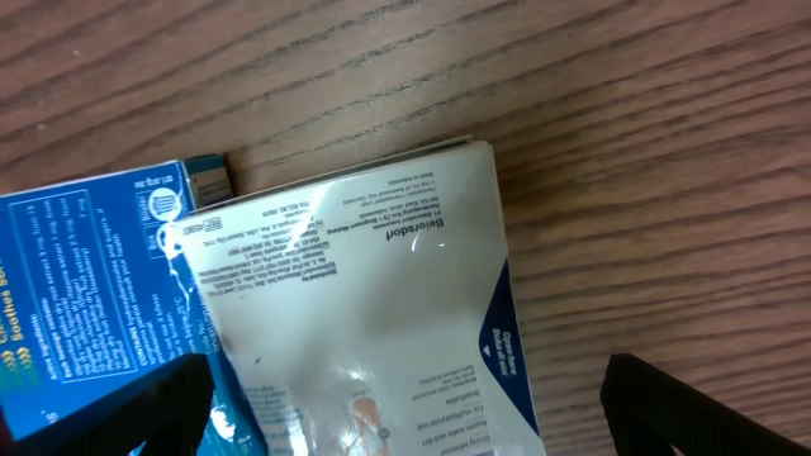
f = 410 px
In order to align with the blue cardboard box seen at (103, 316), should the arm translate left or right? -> It's left for the blue cardboard box seen at (103, 316).
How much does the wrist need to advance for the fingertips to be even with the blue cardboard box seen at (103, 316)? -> Still 23 mm.
